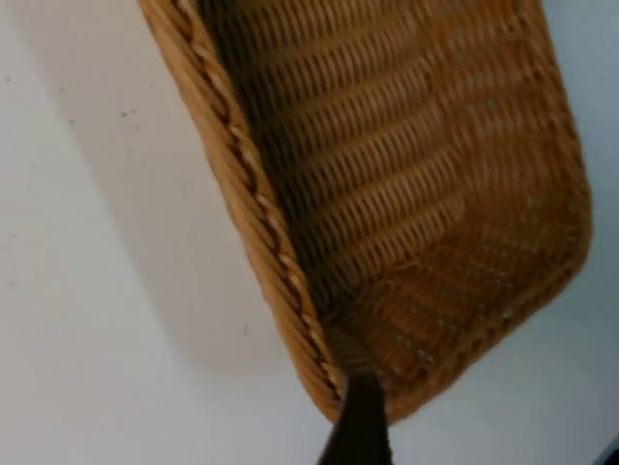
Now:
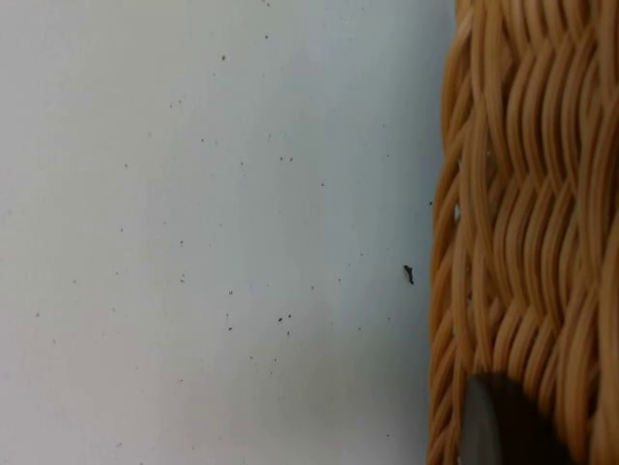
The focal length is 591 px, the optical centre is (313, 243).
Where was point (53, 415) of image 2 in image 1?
out of view
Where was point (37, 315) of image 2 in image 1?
out of view
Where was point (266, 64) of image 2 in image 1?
out of view
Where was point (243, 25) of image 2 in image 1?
out of view
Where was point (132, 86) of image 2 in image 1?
out of view
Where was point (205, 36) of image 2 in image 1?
out of view
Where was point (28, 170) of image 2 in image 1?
out of view
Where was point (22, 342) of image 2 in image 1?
out of view
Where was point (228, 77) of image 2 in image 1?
out of view
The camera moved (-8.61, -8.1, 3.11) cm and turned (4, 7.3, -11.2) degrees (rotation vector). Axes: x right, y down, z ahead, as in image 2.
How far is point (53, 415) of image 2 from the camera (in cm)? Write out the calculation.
In image 1: out of view, so can't triangulate
Depth by eye ≈ 16.2 cm
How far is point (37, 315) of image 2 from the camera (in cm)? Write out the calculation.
In image 1: out of view, so can't triangulate
Depth by eye ≈ 15.7 cm
